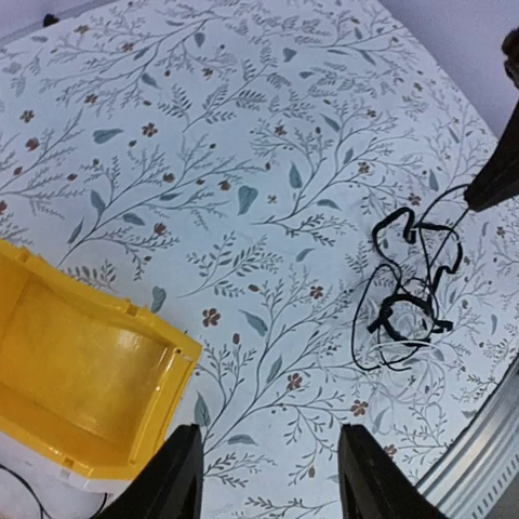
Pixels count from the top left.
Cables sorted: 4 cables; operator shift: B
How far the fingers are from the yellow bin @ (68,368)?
24.9 centimeters
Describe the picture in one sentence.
A yellow bin and a tangle of black cord are on a white floral-patterned surface, with dark gripper jaws at the bottom edge and another dark tool tip at the upper right.
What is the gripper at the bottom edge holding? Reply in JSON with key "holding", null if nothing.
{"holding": null}
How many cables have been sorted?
4 cables
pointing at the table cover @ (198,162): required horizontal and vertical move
left 7.3 centimeters; up 1.6 centimeters
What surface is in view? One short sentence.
It is a surface with a white covering patterned with leaves and small flowers.
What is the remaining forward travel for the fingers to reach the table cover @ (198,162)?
30.0 centimeters
